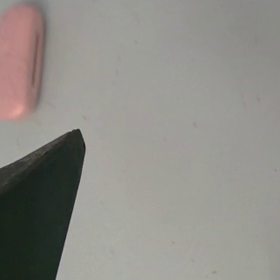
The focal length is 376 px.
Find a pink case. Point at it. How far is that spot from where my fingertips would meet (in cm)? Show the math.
Where the fingertips would meet: pixel (187, 141), depth ≈ 14.9 cm
Pink case: pixel (17, 62), depth ≈ 47.3 cm
Ahead = object depth − fingertip depth = 47.3 − 14.9 = 32.4 cm
Right of the fingertips ≈ -21.9 cm
Down from the fingertips ≈ -6.4 cm
Distance = √(ahead² + right² + down²) = √(32.4² + (-21.9)² + (-6.4)²) = 39.6 cm
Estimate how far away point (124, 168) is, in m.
0.43
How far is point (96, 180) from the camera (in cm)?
44.1
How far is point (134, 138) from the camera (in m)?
0.44
